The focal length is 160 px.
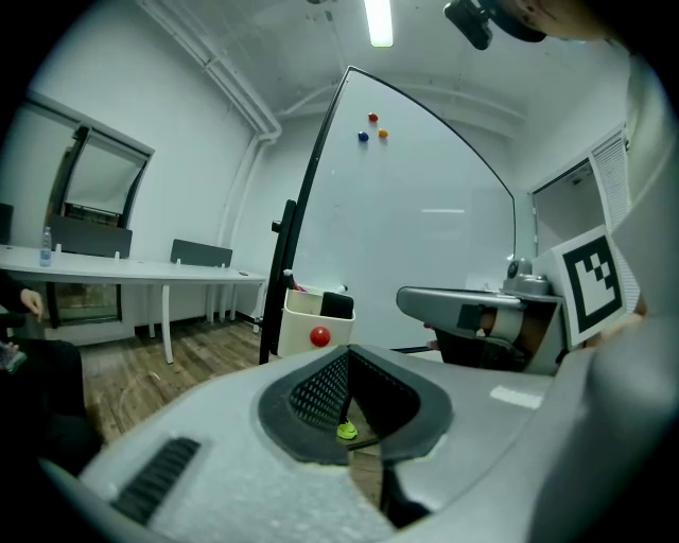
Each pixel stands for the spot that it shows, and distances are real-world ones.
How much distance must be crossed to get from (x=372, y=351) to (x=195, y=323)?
2470 millimetres

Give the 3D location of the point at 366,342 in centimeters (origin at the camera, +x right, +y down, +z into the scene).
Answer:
(6.3, 18.4, 38.2)

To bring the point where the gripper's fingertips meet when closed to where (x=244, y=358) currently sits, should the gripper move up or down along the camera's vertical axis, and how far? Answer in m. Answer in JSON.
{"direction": "down", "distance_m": 0.836}

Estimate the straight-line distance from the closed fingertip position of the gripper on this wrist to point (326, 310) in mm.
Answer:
153

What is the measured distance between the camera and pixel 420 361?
7.9 cm

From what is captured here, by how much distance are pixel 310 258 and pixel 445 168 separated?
544 mm

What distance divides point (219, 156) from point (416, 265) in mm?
2408

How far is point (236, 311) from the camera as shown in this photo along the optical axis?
2.102 metres

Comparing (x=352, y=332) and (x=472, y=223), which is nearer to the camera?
(x=352, y=332)

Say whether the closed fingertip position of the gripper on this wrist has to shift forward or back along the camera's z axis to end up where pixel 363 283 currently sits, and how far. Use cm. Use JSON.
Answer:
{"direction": "forward", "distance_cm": 25.8}

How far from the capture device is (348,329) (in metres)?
0.255

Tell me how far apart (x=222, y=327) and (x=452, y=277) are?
2.428 meters

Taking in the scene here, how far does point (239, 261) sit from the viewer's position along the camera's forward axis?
203.3 centimetres

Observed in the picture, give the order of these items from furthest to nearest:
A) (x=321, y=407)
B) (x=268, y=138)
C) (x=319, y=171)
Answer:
1. (x=268, y=138)
2. (x=319, y=171)
3. (x=321, y=407)

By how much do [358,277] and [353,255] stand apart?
5.2 cm

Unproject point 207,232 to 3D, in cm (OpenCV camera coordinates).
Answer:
(-168.2, -46.4, 163.4)

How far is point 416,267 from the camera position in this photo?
0.415 m

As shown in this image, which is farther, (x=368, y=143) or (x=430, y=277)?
(x=430, y=277)

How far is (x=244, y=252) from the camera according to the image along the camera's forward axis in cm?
201.7

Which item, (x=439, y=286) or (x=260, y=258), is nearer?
(x=439, y=286)

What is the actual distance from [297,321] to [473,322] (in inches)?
8.44

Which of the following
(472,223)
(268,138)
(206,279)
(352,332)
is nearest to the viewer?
(352,332)

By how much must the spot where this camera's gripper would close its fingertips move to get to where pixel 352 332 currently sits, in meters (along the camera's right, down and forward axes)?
(0.019, 0.098, 0.260)

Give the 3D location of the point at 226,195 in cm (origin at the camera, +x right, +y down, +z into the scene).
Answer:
(-154.5, -99.7, 176.3)

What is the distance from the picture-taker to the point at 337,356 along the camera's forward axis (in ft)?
0.296

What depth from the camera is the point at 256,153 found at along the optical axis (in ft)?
6.289

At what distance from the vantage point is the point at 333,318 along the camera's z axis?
246 mm
